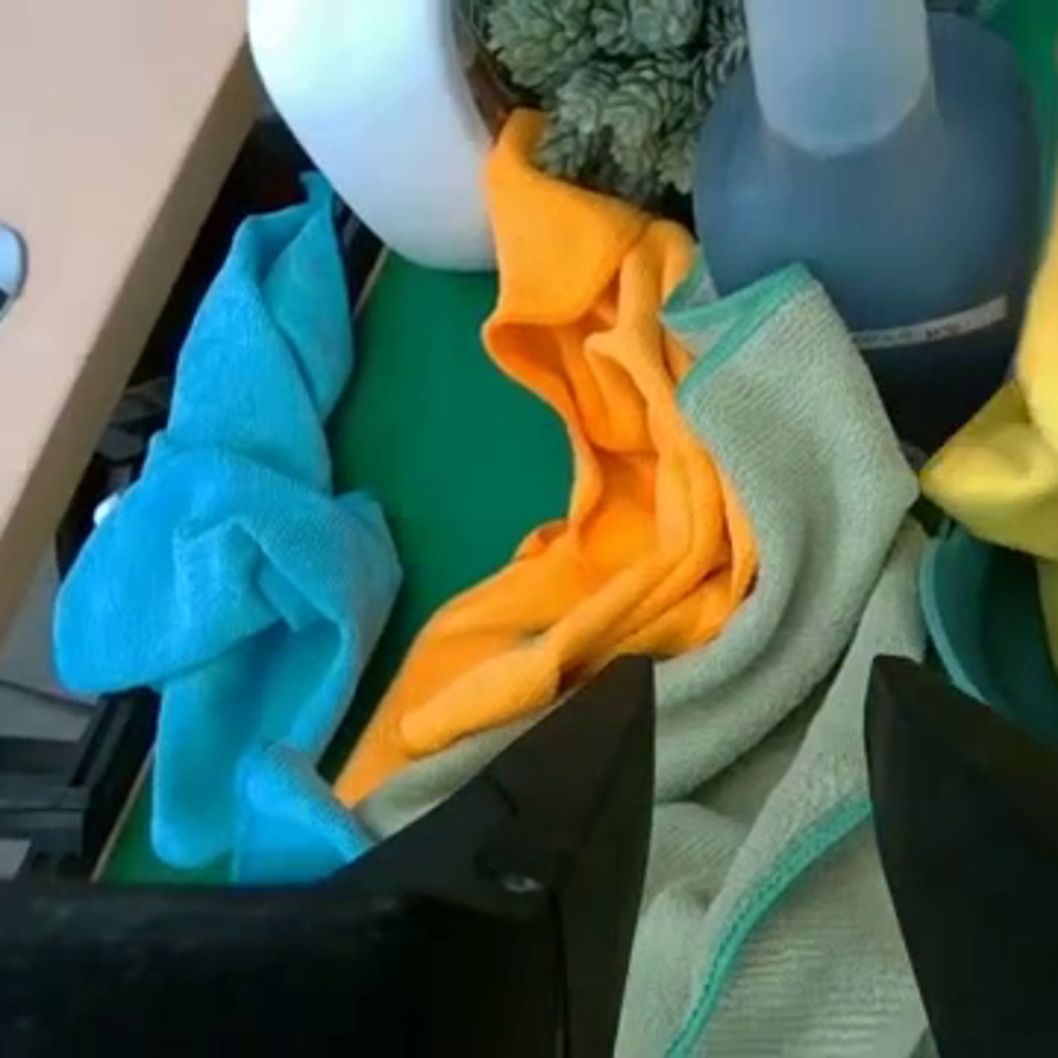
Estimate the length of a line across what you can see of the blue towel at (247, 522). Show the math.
Actual span ~ 12.6 cm
Endpoints: (105, 502), (396, 544)
Span in pixels = sqrt((396 - 105)**2 + (544 - 502)**2) = 294 px
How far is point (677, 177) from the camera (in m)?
0.323
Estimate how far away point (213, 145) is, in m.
0.484
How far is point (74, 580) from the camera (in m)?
0.397
